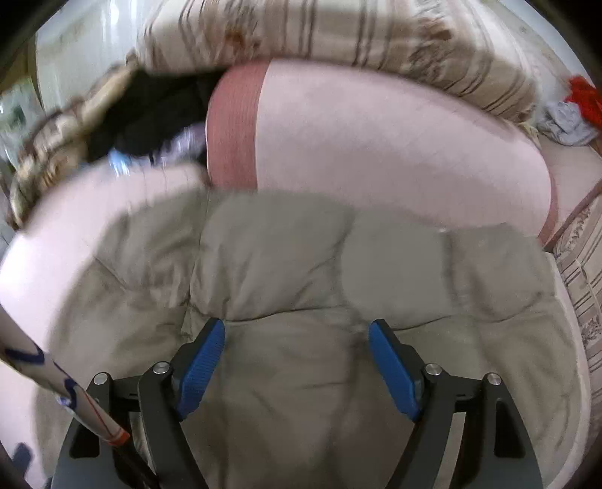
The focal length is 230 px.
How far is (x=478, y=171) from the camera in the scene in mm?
288

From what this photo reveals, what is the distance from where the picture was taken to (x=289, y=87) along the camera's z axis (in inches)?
10.78

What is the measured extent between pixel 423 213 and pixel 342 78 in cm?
26.0

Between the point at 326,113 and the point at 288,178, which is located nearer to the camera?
the point at 326,113

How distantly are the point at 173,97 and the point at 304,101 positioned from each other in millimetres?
296

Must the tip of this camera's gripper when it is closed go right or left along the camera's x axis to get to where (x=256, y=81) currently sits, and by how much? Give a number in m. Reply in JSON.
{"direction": "left", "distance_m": 0.065}

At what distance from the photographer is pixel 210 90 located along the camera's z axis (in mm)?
336

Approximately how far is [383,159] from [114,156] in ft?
1.733

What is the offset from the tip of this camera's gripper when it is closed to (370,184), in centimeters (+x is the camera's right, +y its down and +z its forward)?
(11.3, -15.3, 20.3)

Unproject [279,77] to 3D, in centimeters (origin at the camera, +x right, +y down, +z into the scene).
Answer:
(-2.8, -28.1, 27.4)

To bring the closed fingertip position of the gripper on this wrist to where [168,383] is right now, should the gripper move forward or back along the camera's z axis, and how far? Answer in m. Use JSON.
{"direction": "back", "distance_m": 0.066}

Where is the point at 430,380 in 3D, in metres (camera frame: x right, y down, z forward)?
(0.047, 0.042, 0.063)

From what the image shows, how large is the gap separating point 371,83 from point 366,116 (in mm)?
70

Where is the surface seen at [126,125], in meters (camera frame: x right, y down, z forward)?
(-0.395, -0.313, 0.357)

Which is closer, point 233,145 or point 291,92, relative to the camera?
point 291,92

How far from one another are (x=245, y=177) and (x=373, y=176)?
20.1cm

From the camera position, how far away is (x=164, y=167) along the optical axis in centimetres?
33.8

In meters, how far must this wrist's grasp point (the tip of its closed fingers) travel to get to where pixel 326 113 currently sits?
0.291

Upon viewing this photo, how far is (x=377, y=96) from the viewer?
0.882ft

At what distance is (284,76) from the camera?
0.273 meters

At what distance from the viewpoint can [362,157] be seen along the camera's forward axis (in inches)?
12.04

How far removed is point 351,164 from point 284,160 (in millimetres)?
101

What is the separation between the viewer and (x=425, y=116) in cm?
27.0

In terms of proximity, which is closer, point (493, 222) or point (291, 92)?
point (291, 92)

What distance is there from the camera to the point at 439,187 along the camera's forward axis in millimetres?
317
